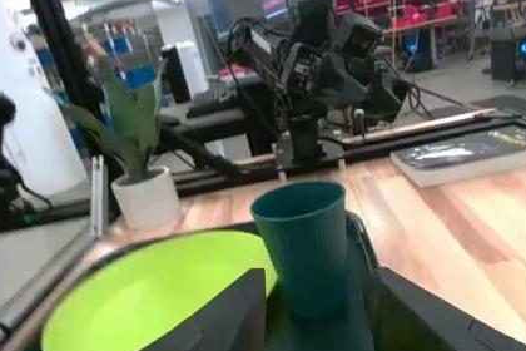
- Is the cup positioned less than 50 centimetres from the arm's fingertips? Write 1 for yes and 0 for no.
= 1
